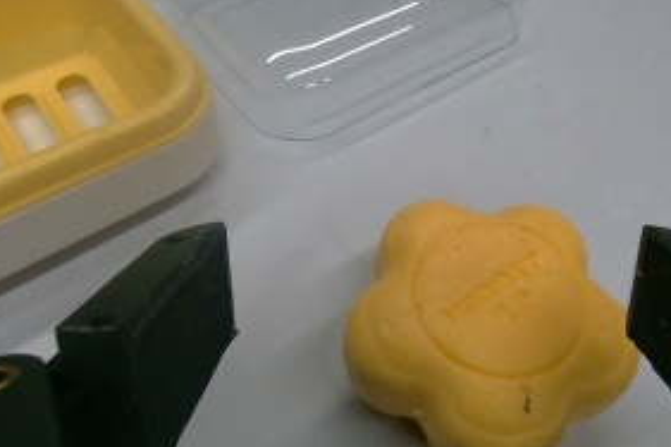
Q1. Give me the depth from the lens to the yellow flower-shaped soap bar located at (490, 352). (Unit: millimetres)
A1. Estimated at 103 mm.

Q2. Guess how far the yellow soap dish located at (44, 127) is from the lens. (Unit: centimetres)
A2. Looks like 16.8 cm.

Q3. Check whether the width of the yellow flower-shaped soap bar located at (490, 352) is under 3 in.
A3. Yep

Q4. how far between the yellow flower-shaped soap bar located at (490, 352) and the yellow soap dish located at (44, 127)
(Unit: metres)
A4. Somewhere around 0.157 m.

